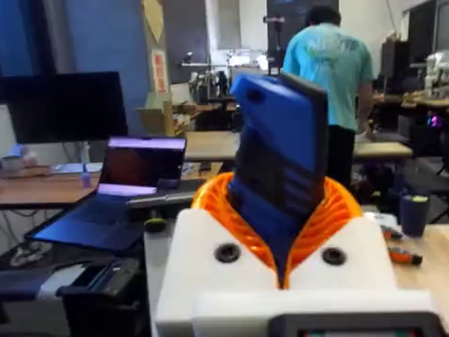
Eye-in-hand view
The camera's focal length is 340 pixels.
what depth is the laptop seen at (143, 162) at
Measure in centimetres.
Around 106 centimetres

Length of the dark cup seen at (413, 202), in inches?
Around 4 inches

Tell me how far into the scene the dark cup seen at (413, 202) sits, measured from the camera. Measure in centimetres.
Around 86 centimetres

